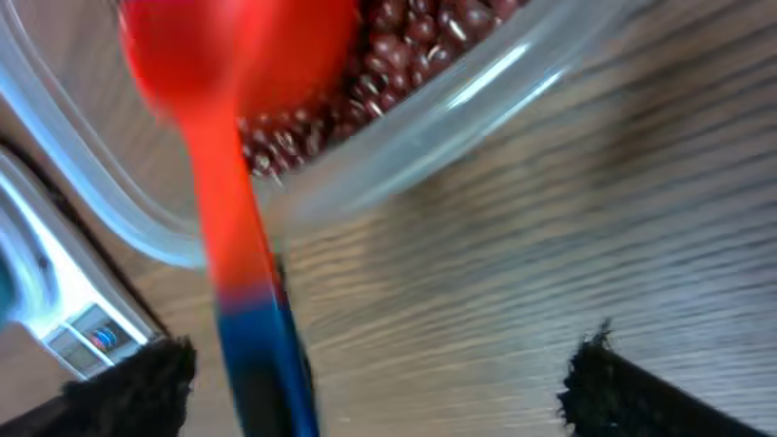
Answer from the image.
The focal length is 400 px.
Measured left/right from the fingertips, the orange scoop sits 1.3 inches to the left.
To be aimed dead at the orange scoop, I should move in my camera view up.
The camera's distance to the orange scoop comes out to 3.1 inches.
